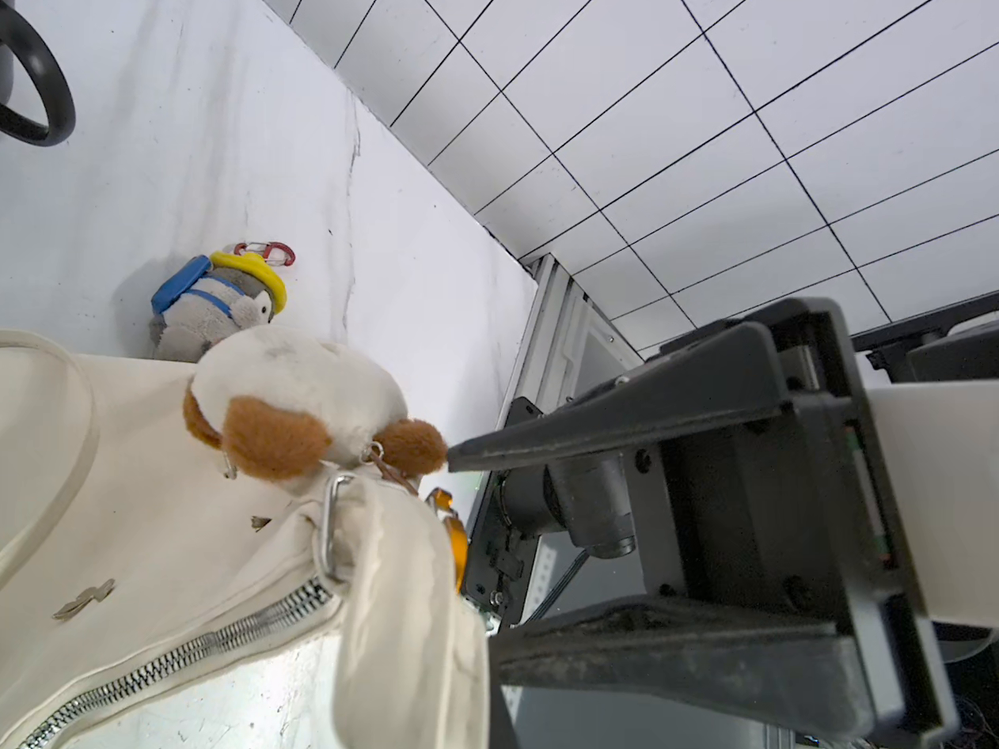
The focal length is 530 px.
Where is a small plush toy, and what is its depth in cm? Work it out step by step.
Pixel: (226, 294)
Edges: (150, 334), (272, 268)
Apparent size = √((272 − 150)² + (334 − 268)²) = 139 px
Physical size ≈ 9.1 cm
Distance = focal length × physical size / apparent size = 530 × 9.1 / 139 = 34.7 cm
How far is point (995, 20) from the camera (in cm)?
37.8
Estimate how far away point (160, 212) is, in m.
0.380
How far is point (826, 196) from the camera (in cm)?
50.5
